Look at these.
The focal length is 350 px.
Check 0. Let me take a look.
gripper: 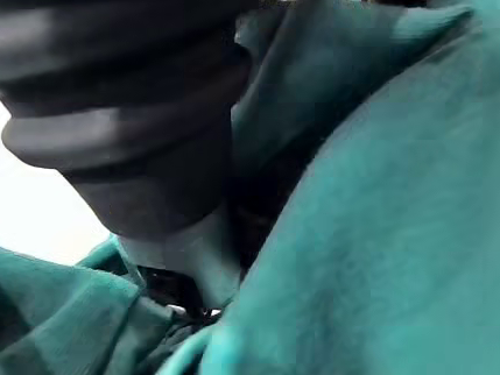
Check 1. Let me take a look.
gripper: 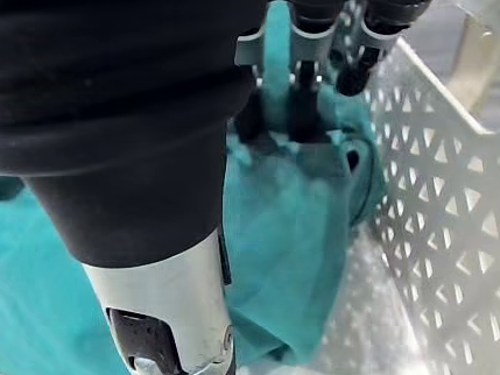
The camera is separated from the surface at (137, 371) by 2.9 inches.
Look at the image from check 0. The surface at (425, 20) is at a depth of 2.5 inches.
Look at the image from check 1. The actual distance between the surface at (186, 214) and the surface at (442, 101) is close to 4.4 inches.
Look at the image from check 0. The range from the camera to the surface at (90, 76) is 1.9 inches.
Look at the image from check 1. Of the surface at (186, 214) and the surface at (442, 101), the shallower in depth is the surface at (186, 214).
